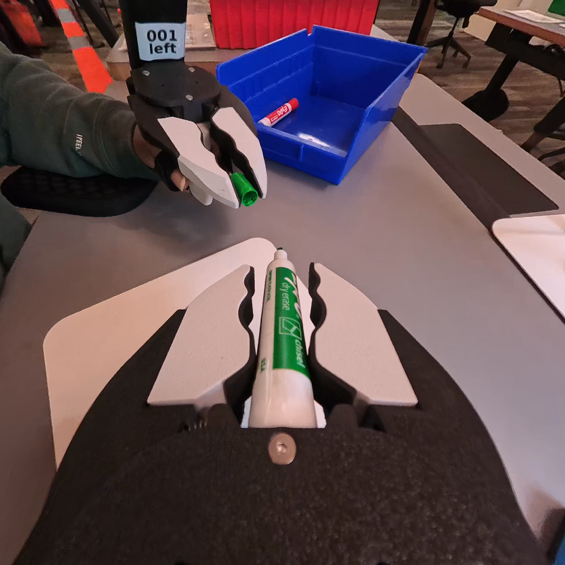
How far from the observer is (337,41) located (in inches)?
17.15

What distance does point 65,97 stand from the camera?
0.874ft

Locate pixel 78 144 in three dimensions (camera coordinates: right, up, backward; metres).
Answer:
(-0.233, 0.158, -0.270)

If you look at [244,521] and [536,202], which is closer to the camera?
[244,521]

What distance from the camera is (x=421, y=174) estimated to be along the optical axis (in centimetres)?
37.2

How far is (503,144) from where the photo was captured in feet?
1.422

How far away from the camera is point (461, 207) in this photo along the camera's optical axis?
13.06 inches

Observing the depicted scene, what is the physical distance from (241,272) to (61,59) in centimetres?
422.7

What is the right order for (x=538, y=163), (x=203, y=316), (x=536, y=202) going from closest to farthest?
(x=203, y=316), (x=536, y=202), (x=538, y=163)

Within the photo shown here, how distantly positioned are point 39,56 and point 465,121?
437.4cm

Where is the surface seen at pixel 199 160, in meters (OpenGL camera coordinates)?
(-0.064, 0.094, -0.183)

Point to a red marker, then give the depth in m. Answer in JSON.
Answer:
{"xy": [279, 111], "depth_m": 0.422}

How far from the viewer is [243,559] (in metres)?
0.037

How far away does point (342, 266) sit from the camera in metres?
0.268

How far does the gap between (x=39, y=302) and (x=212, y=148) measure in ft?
0.738

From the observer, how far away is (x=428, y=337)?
225 millimetres

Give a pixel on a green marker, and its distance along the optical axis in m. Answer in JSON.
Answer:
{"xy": [284, 336], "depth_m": 0.079}

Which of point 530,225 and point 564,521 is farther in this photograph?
point 530,225

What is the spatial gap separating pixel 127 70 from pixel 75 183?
417mm
